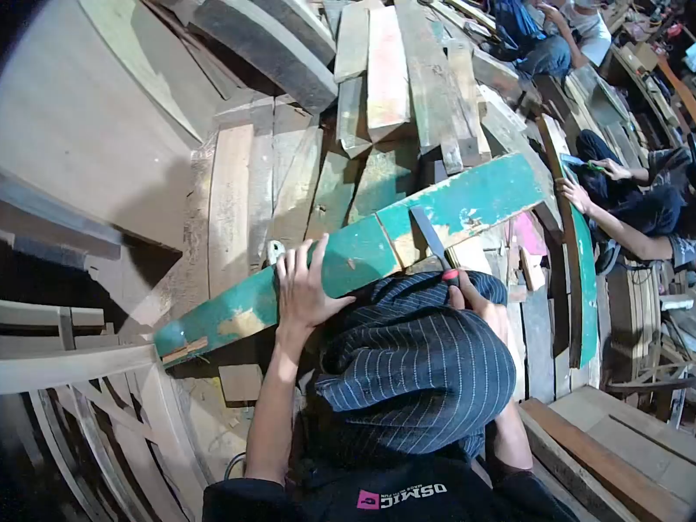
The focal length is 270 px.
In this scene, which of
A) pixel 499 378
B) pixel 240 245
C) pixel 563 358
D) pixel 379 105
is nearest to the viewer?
pixel 499 378

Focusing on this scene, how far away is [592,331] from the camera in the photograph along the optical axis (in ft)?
1.86

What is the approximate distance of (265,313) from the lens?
45.1cm

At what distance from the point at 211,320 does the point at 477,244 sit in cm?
69.5

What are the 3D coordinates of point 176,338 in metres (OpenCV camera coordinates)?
(-0.400, 0.176, 0.506)

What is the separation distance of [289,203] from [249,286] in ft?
0.93

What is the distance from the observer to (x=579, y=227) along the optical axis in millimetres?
624

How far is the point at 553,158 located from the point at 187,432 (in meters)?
1.45

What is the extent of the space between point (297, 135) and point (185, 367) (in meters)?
0.70

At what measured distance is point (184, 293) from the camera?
0.60 metres

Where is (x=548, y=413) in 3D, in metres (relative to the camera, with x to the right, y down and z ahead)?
(0.582, 0.462, 0.530)

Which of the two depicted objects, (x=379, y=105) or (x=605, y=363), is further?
(x=605, y=363)

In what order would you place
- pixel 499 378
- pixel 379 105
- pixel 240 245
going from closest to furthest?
pixel 499 378
pixel 379 105
pixel 240 245

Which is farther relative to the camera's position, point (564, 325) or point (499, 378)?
point (564, 325)

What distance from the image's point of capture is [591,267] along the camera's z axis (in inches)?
23.75

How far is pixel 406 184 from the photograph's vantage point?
504 mm

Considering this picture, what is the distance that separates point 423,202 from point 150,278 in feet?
2.29

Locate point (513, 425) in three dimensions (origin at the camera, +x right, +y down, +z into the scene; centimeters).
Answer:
(21.1, 21.9, 25.1)

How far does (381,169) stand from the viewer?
0.52m

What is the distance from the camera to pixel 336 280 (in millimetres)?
425

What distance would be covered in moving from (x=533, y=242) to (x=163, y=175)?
1.13 metres

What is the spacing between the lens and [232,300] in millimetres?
476

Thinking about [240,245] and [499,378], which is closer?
[499,378]
